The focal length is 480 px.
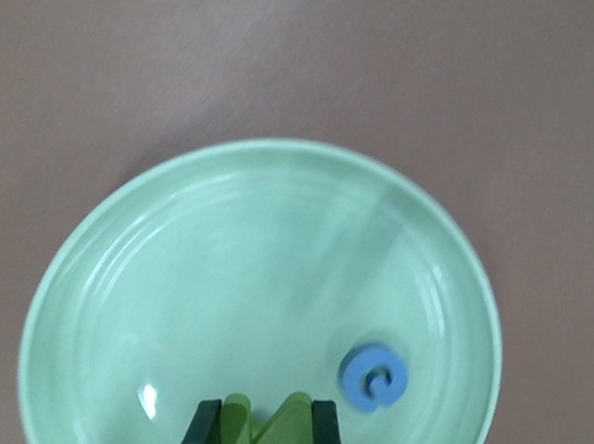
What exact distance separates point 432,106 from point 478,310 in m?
0.091

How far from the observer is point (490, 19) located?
0.212 metres

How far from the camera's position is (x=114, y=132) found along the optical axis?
0.654 ft

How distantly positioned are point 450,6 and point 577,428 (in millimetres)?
218

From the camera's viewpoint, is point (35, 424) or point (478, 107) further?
point (478, 107)

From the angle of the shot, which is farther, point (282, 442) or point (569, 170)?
point (569, 170)

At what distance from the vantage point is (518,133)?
219mm

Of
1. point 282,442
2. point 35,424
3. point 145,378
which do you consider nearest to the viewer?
point 282,442

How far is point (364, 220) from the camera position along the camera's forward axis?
210 mm

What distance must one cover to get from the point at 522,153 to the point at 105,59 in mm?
185

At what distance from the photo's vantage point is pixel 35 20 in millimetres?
191

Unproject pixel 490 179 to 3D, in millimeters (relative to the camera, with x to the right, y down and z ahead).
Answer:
(89, -19, 220)

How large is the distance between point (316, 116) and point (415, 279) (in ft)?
0.278

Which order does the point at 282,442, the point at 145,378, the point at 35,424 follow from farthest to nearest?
the point at 145,378, the point at 35,424, the point at 282,442

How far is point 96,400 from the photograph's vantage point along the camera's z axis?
0.672 ft

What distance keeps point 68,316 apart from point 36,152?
6.9 centimetres

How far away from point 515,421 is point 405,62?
184mm

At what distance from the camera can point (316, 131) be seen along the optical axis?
209 millimetres

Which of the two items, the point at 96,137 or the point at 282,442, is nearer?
the point at 282,442

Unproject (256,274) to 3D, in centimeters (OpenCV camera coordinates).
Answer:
(-1.8, 2.3, 21.0)

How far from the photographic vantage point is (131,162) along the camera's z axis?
201 millimetres

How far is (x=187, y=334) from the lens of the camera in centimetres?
20.9

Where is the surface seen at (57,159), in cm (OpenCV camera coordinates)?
(-9.9, -2.6, 19.8)
